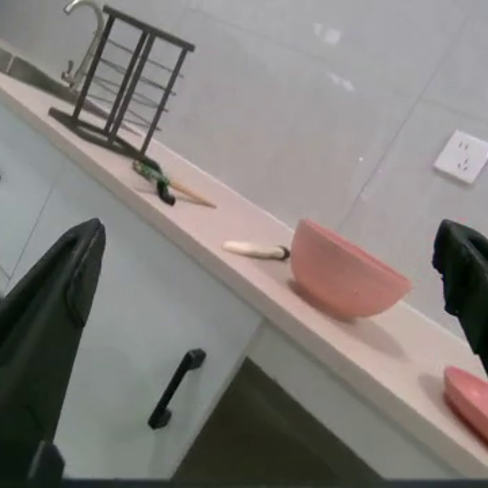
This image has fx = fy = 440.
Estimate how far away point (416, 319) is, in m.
0.818
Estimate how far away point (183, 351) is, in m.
0.482
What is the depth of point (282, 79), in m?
1.151
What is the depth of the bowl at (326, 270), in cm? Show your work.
Actual span ~ 12.3 cm
Edges: (292, 249), (389, 308)
Span in pixels = sqrt((389 - 292)**2 + (308 - 249)**2) = 114 px
Distance = focal length * actual span / span in pixels = 440 * 12.3 / 114 = 47.5 cm
